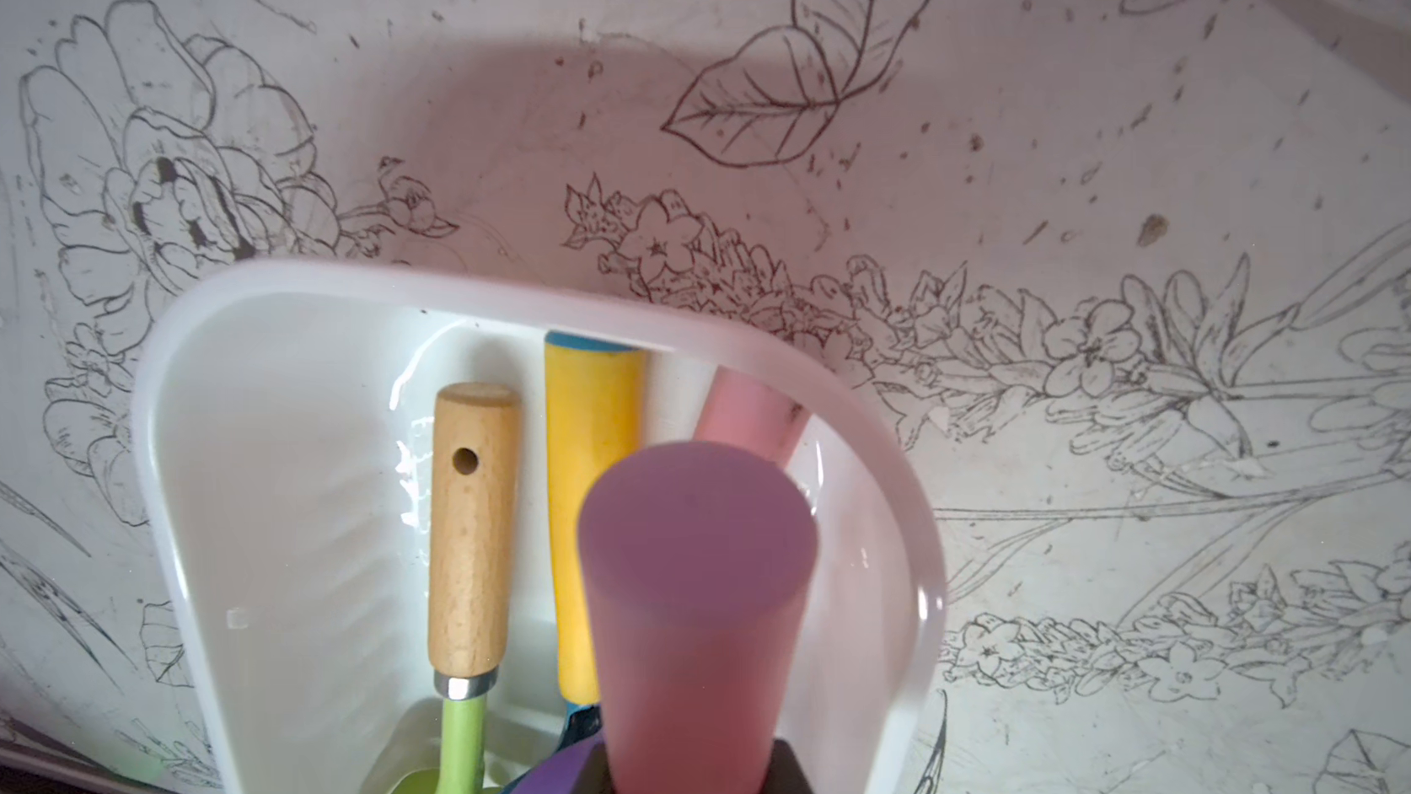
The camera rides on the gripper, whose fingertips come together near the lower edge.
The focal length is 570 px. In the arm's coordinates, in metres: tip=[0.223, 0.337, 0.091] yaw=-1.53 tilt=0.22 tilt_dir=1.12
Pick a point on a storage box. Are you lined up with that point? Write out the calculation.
Storage box: at (156, 446)
Where the gripper would land: (691, 774)
Offset right in the image ≈ -0.115 m
Offset up in the image ≈ 0.040 m
Image right, in the arm's axes = (cos(yaw), sin(yaw)) = (cos(-1.53), sin(-1.53)) = (0.041, -0.999)
Image up, in the arm's axes = (-sin(yaw), cos(yaw)) = (0.999, 0.041)
Move = offset right · image right + offset up · image up = -0.115 · (0.041, -0.999) + 0.040 · (0.999, 0.041) = (0.035, 0.117) m
New position = tip + move = (0.223, 0.337) + (0.035, 0.117) = (0.258, 0.454) m
Distance to move = √(0.035² + 0.117²) = 0.122 m
Lined up (within 0.02 m)? 0.122 ≥ 0.02, so no
